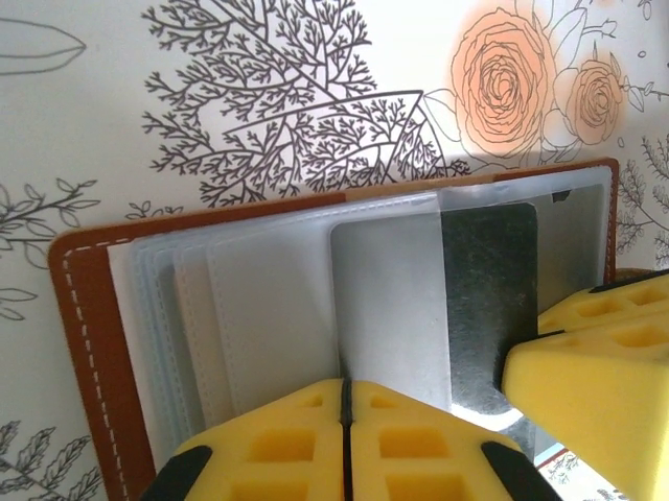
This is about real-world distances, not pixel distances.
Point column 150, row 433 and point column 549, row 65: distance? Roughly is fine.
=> 14 centimeters
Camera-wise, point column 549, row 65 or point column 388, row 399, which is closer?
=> point column 388, row 399
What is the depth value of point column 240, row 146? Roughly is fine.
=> 8 centimeters
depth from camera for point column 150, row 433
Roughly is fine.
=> 8 centimeters
